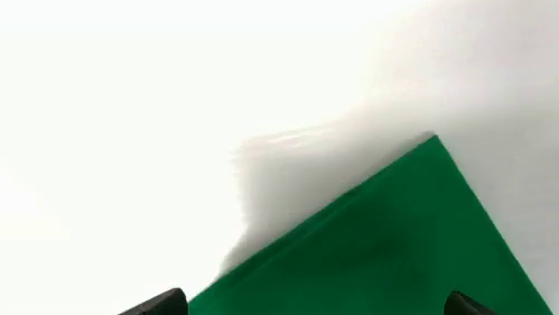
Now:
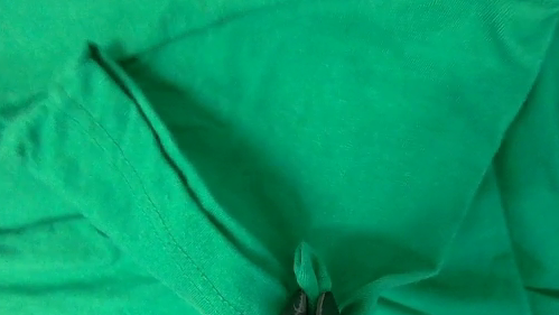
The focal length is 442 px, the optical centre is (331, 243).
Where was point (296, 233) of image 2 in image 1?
out of view
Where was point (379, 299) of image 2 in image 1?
out of view
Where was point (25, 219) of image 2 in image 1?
out of view
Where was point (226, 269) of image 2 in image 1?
out of view
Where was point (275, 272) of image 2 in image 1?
out of view
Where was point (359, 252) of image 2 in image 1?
out of view
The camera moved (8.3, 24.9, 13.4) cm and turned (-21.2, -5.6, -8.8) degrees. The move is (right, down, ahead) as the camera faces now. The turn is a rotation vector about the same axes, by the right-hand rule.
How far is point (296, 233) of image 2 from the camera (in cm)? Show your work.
In image 1: out of view, so can't triangulate
Depth ≈ 18.7 cm
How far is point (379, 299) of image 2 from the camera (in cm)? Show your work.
In image 1: out of view, so can't triangulate
Depth ≈ 19.8 cm
